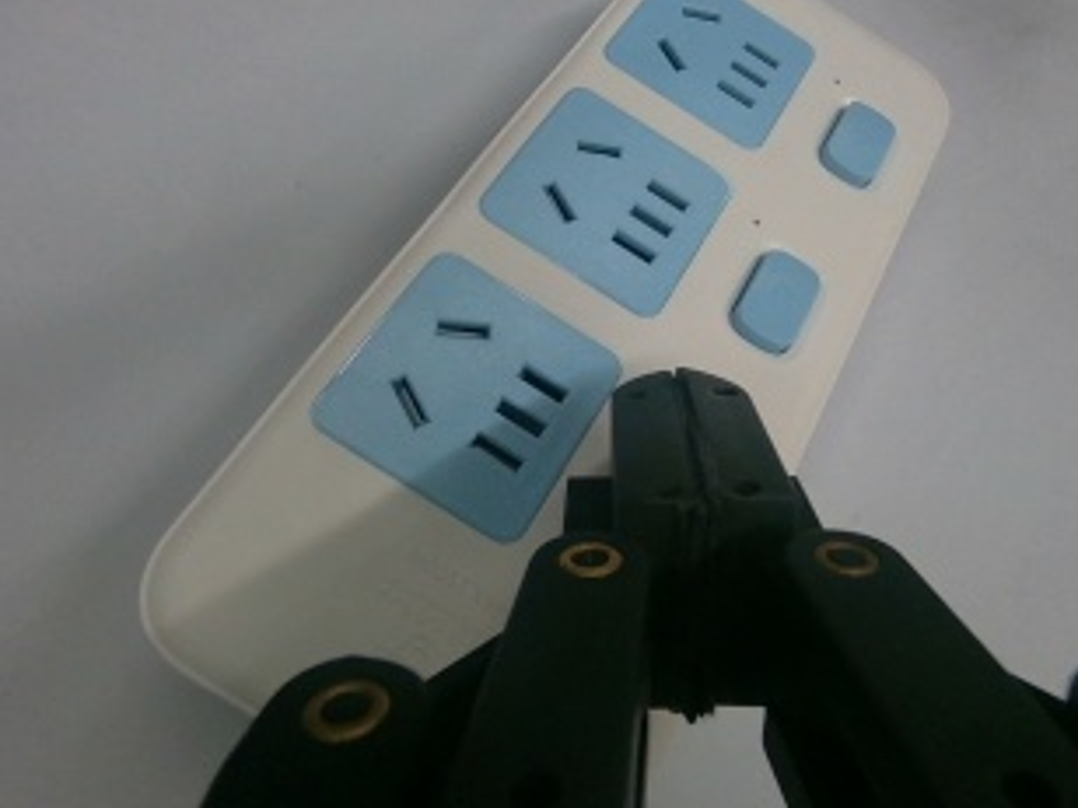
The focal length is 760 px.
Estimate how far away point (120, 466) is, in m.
0.12
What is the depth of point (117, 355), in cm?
13.1
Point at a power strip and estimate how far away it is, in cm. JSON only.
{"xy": [659, 236], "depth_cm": 12.8}
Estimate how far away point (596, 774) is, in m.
0.05
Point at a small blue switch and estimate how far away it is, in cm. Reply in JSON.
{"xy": [778, 292], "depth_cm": 13.0}
